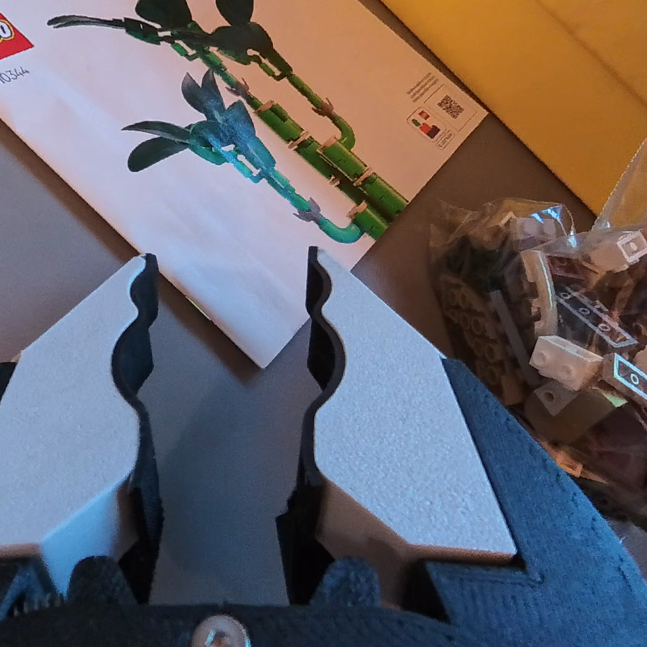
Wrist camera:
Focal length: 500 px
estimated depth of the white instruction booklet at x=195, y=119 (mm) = 189
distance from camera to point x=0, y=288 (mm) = 136
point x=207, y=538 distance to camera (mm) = 141
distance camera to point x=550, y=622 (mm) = 62
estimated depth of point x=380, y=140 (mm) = 232
